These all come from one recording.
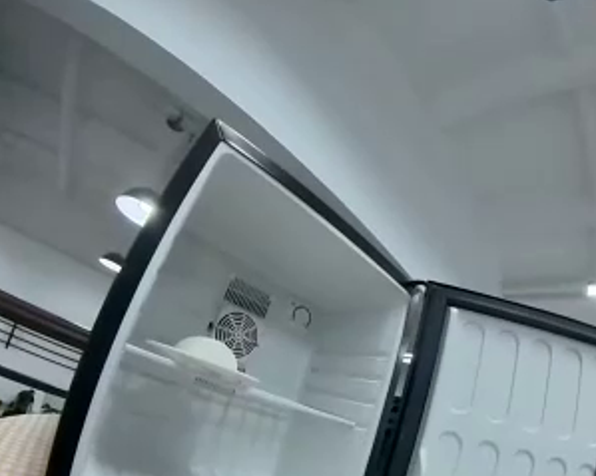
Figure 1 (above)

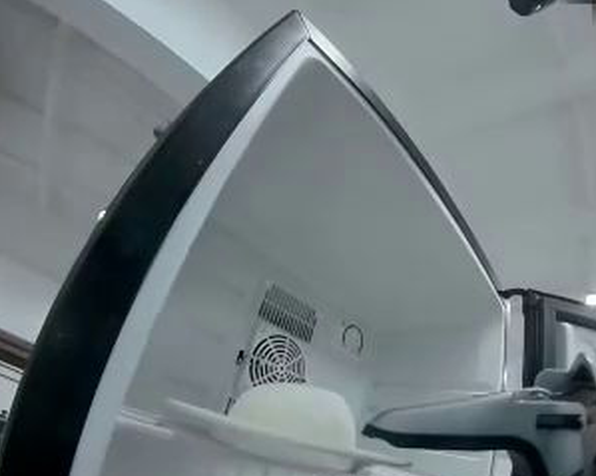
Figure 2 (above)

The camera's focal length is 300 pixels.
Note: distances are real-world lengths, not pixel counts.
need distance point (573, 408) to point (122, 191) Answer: around 20.4 cm
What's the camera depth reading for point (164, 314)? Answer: around 27.7 cm
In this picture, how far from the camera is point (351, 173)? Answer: around 25.7 cm
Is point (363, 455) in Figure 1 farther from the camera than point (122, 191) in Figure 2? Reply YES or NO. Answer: YES
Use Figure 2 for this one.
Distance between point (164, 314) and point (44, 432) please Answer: around 22.9 cm
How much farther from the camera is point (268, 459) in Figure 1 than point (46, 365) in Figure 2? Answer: 39.2 cm
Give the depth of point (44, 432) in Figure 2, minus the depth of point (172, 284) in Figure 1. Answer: -40.5 cm
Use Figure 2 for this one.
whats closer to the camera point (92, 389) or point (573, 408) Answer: point (92, 389)
